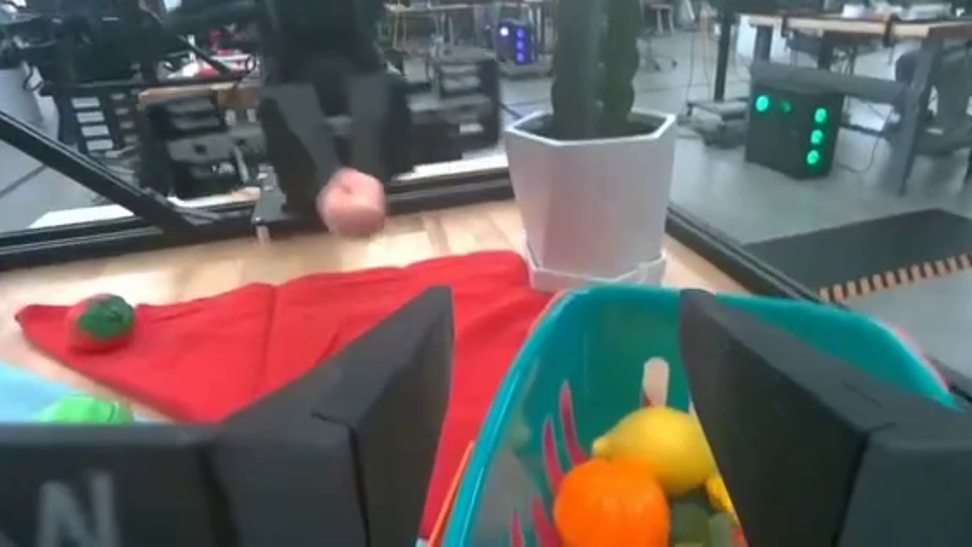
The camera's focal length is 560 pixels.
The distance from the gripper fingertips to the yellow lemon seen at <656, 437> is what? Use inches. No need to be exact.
8

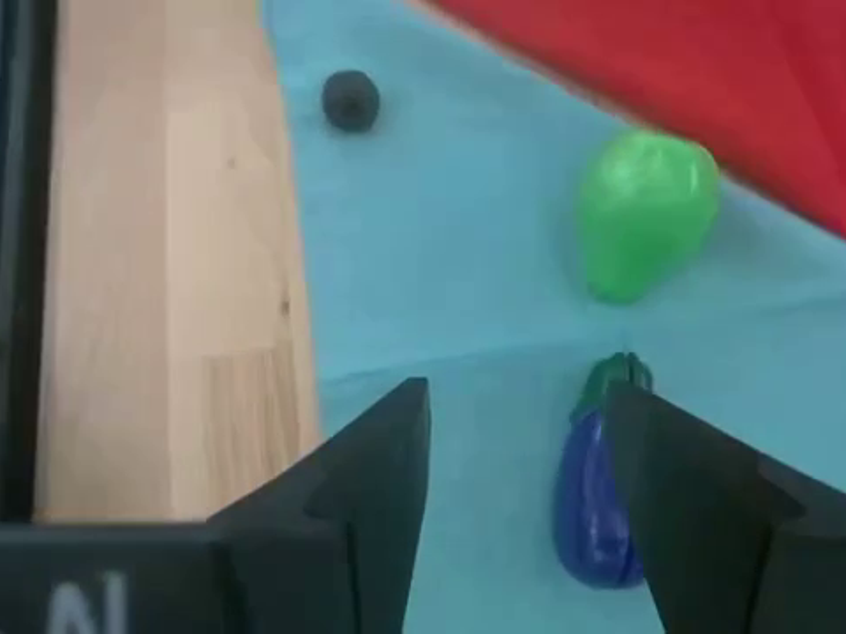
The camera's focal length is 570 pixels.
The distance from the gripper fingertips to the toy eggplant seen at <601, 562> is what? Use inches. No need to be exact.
3

